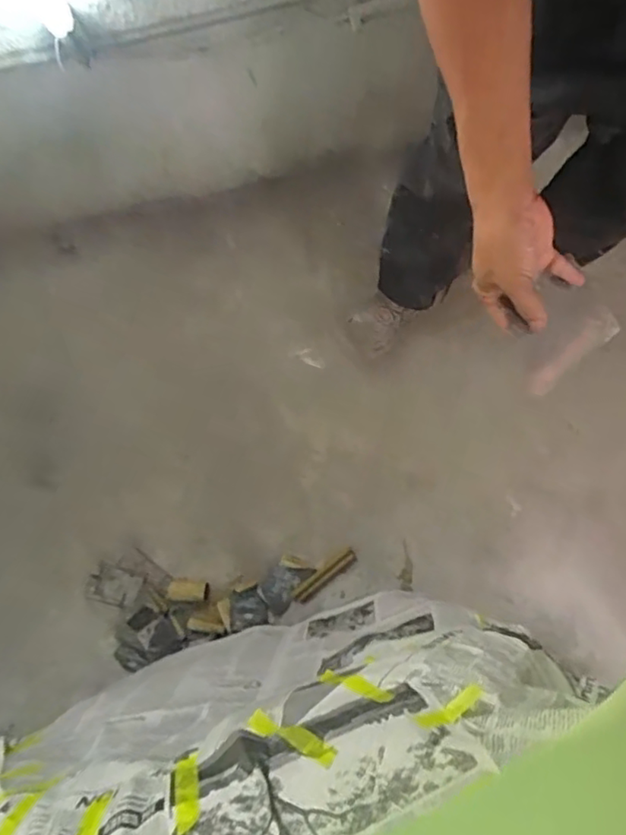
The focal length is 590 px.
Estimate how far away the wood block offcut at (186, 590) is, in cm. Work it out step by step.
Endpoints: (165, 590), (207, 591)
Physical span ≈ 7.7 cm
Span in pixels = sqrt((207 - 165)^2 + (591 - 590)^2) = 42 px
Distance = focal length * physical span / span in pixels = 590 * 7.7 / 42 = 108.2 cm
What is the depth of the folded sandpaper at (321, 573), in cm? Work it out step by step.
Endpoints: (292, 601), (355, 551)
Physical span ≈ 15.6 cm
Span in pixels = sqrt((355 - 292)^2 + (601 - 551)^2) = 80 px
Distance = focal length * physical span / span in pixels = 590 * 15.6 / 80 = 115.0 cm
